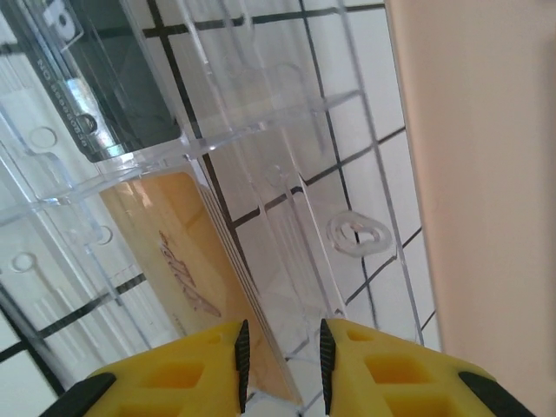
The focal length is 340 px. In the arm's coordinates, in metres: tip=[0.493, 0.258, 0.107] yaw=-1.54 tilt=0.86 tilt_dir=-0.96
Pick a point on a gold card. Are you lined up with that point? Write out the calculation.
Gold card: pixel (174, 252)
Going straight down, the gripper lands at: (249, 324)
Gap right in the image ≈ -0.013 m
Gap up in the image ≈ 0.021 m
Image right, in the arm's axes = (cos(yaw), sin(yaw)) = (cos(-1.54), sin(-1.54)) = (0.031, -1.000)
Image up, in the arm's axes = (-sin(yaw), cos(yaw)) = (1.000, 0.031)
Move = gap right × image right + gap up × image up = -0.013 × (0.031, -1.000) + 0.021 × (1.000, 0.031) = (0.021, 0.014) m
New position = tip + move = (0.493, 0.258) + (0.021, 0.014) = (0.514, 0.272) m
Length of the move = √(0.021² + 0.014²) = 0.025 m
Lined up (within 0.02 m)? 0.025 ≥ 0.02, so no
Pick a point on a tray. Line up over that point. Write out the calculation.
Tray: pixel (287, 130)
Going straight down, the gripper lands at: (249, 324)
Gap right in the image ≈ 0.084 m
Gap up in the image ≈ 0.079 m
Image right, in the arm's axes = (cos(yaw), sin(yaw)) = (cos(-1.54), sin(-1.54)) = (0.031, -1.000)
Image up, in the arm's axes = (-sin(yaw), cos(yaw)) = (1.000, 0.031)
Move = gap right × image right + gap up × image up = 0.084 × (0.031, -1.000) + 0.079 × (1.000, 0.031) = (0.082, -0.082) m
New position = tip + move = (0.493, 0.258) + (0.082, -0.082) = (0.575, 0.176) m
Length of the move = √(0.082² + (-0.082)²) = 0.116 m
Lined up before the move (within 0.02 m)? 0.116 ≥ 0.02, so no
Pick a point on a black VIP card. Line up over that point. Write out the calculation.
Black VIP card: pixel (113, 78)
Going straight down, the gripper lands at: (249, 324)
Gap right in the image ≈ -0.033 m
Gap up in the image ≈ 0.069 m
Image right, in the arm's axes = (cos(yaw), sin(yaw)) = (cos(-1.54), sin(-1.54)) = (0.031, -1.000)
Image up, in the arm's axes = (-sin(yaw), cos(yaw)) = (1.000, 0.031)
Move = gap right × image right + gap up × image up = -0.033 × (0.031, -1.000) + 0.069 × (1.000, 0.031) = (0.068, 0.035) m
New position = tip + move = (0.493, 0.258) + (0.068, 0.035) = (0.561, 0.293) m
Length of the move = √(0.068² + 0.035²) = 0.076 m
Lined up before the move (within 0.02 m)? 0.076 ≥ 0.02, so no
